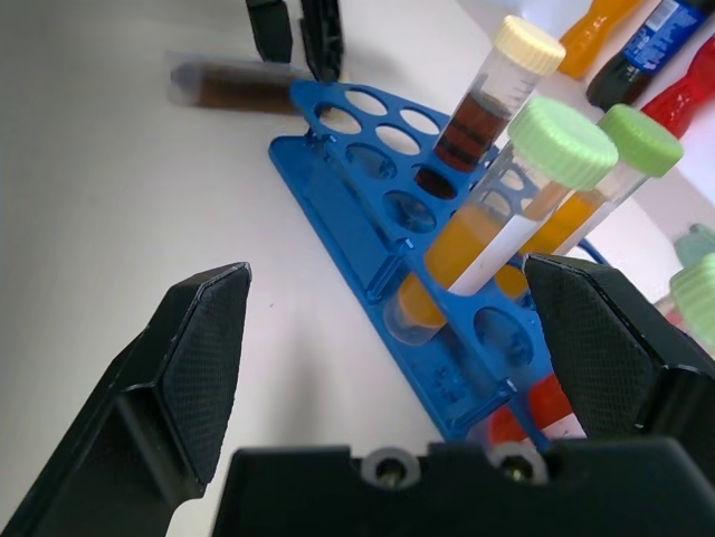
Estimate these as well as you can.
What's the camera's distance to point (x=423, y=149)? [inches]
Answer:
9.7
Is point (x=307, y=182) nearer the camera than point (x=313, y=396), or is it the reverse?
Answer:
point (x=313, y=396)
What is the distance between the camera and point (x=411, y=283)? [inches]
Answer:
7.5
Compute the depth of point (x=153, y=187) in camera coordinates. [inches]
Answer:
8.0
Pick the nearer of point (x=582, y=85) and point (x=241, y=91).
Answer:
point (x=241, y=91)
